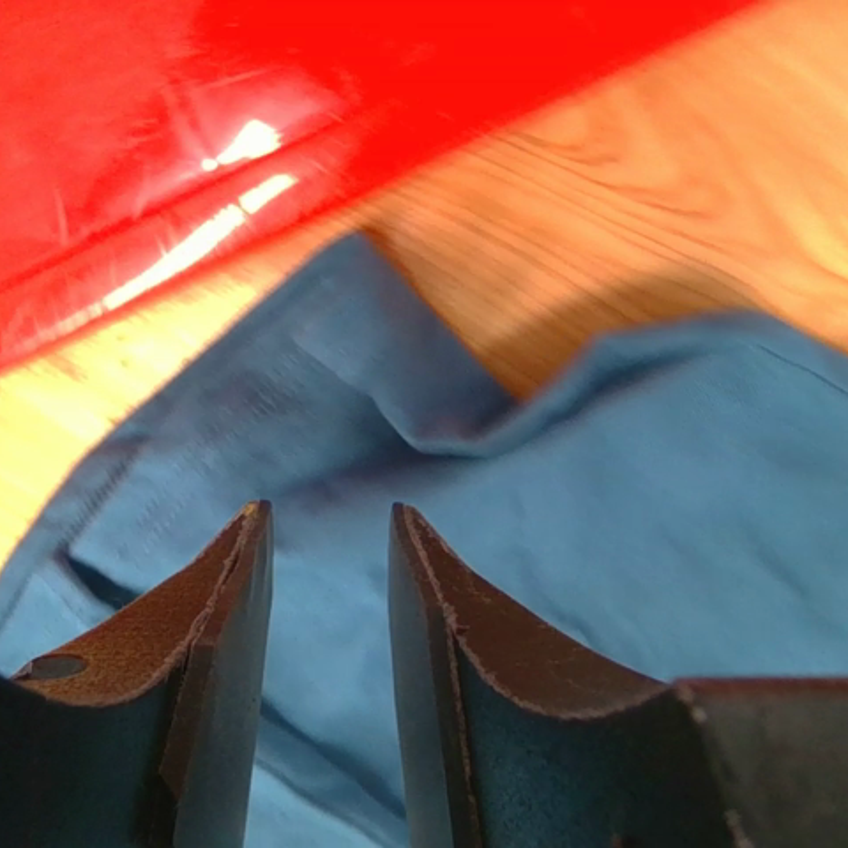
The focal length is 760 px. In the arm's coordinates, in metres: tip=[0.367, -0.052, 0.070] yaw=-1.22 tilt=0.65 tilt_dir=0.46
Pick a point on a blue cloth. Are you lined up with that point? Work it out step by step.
Blue cloth: at (728, 507)
Where the gripper would land if it went straight down: (349, 448)
Gap right in the image ≈ 0.106 m
Gap up in the image ≈ -0.015 m
Image right, in the arm's axes = (cos(yaw), sin(yaw)) = (cos(-1.22), sin(-1.22)) = (0.344, -0.939)
Image up, in the arm's axes = (-sin(yaw), cos(yaw)) = (0.939, 0.344)
Move = gap right × image right + gap up × image up = 0.106 × (0.344, -0.939) + (-0.015) × (0.939, 0.344) = (0.022, -0.105) m
Goal = tip + move = (0.367, -0.052) + (0.022, -0.105) = (0.389, -0.157) m
Length of the move = √(0.022² + (-0.105)²) = 0.107 m
Lined up (within 0.02 m)? 0.107 ≥ 0.02, so no
